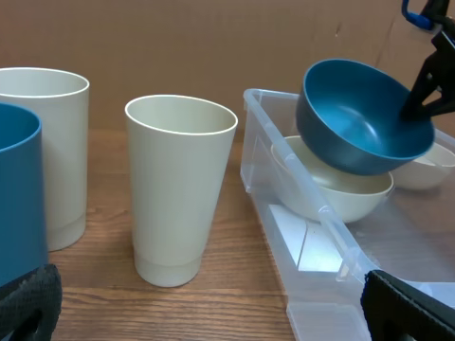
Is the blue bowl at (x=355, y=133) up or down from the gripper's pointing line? down
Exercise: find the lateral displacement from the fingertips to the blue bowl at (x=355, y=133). right: 7.8 inches
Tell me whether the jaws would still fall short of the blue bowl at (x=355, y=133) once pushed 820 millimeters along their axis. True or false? false
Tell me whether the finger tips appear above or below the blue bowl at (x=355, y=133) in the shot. below
